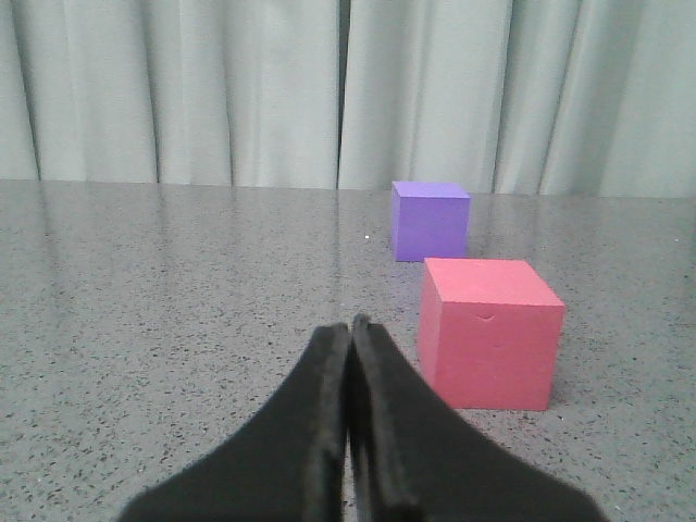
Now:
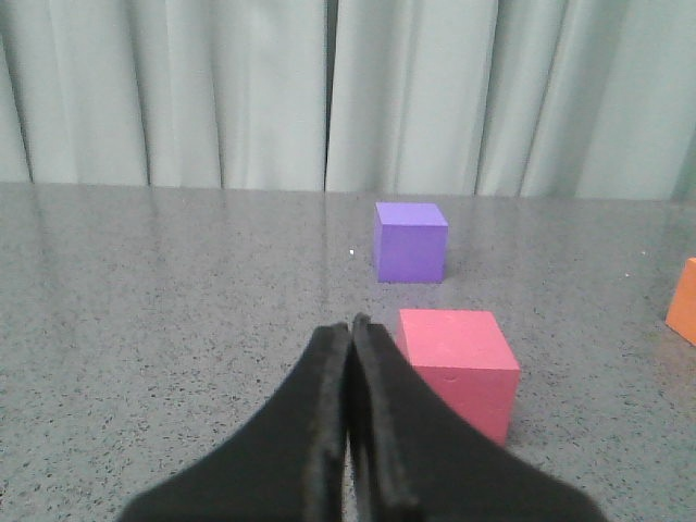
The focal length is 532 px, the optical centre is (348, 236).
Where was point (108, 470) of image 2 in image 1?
[99, 422]
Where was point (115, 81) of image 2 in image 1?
[127, 76]
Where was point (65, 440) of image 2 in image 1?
[54, 395]
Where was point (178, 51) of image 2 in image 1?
[191, 46]
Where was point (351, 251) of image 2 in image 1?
[367, 236]
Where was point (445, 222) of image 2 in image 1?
[467, 196]
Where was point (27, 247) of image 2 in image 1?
[29, 232]
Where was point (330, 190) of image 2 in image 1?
[343, 188]
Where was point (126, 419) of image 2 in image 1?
[123, 376]
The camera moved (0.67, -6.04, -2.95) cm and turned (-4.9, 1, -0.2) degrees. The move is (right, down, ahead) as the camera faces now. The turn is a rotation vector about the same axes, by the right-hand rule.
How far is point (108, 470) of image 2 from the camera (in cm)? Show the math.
Same point in image 1: (99, 422)
Lens distortion: small
Corrected for the turn = (99, 422) rotated by (4.9, -1, 0.2) degrees = (94, 373)
Disparity in y = 373 - 470 = -97 px
Pixels from centre = 373 - 236 = 137 px
Depth = (focal length × move down - pixels from centre × move ahead) / disparity = (532 × (-6.04) - 137 × (-2.95)) / (-97) = (-3213.28 - (-404.15)) / (-97) = -2809.13 / (-97) = 29.0 cm
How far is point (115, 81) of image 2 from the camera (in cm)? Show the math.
Same point in image 1: (127, 76)
Lens distortion: small
Corrected for the turn = (127, 76) rotated by (4.9, -1, 0.2) degrees = (110, 23)
Disparity in y = 23 - 81 = -58 px
Pixels from centre = 23 - 236 = -213 px
Depth = (focal length × move down - pixels from centre × move ahead) / disparity = (532 × (-6.04) - (-213) × (-2.95)) / (-58) = (-3213.28 - 628.35) / (-58) = -3841.63 / (-58) = 66.2 cm
